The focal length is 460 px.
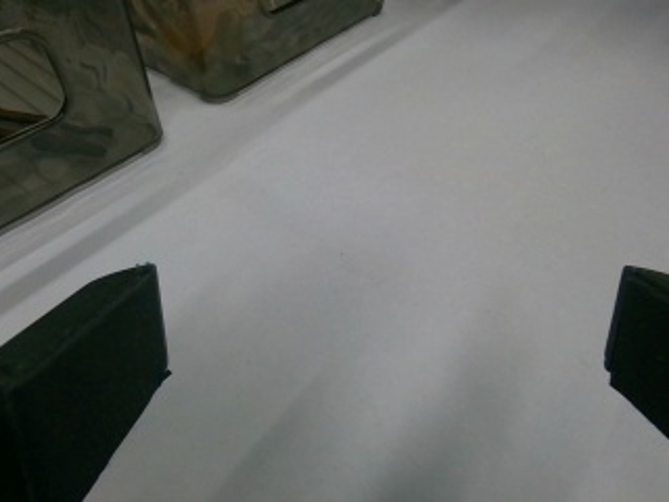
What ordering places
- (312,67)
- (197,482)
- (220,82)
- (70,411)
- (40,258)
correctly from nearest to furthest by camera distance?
(70,411) → (197,482) → (40,258) → (220,82) → (312,67)

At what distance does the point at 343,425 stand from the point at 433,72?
0.202m

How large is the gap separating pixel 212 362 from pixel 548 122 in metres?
0.201

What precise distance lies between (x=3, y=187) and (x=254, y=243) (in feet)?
0.287

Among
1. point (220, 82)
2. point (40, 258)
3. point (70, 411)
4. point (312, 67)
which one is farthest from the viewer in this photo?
point (312, 67)

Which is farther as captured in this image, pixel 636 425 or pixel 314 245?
pixel 314 245

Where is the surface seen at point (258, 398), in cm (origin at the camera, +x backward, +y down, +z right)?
(-13.4, 4.4, -2.2)

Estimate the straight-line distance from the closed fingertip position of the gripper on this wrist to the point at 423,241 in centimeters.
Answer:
6.7

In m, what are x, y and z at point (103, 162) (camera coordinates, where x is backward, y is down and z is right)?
(-0.184, -0.036, -0.093)

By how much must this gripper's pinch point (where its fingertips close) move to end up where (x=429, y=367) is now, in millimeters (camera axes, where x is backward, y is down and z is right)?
(-30, 29, 18)

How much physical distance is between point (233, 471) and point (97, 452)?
0.205 feet

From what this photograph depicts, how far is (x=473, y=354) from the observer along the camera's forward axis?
0.480ft

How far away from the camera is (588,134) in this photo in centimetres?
22.6

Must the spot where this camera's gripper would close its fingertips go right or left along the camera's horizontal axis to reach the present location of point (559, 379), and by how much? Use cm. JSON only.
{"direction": "right", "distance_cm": 5.9}

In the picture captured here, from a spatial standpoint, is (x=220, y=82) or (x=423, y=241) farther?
(x=220, y=82)

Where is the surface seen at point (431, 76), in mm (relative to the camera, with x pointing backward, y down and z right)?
(-252, -98, 55)

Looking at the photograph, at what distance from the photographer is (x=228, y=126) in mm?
213

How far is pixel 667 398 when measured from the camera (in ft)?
0.234

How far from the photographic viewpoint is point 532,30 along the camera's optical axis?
0.296 m

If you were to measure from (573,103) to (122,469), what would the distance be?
263 millimetres

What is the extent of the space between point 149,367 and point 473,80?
23.4 cm

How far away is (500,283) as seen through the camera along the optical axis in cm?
16.5

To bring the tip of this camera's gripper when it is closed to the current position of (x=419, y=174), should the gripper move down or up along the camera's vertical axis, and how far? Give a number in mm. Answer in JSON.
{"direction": "up", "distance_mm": 41}

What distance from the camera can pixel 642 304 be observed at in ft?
0.245

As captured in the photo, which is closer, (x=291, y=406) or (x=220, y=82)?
(x=291, y=406)

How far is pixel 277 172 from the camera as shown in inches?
7.69

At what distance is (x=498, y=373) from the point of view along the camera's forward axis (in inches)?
5.63
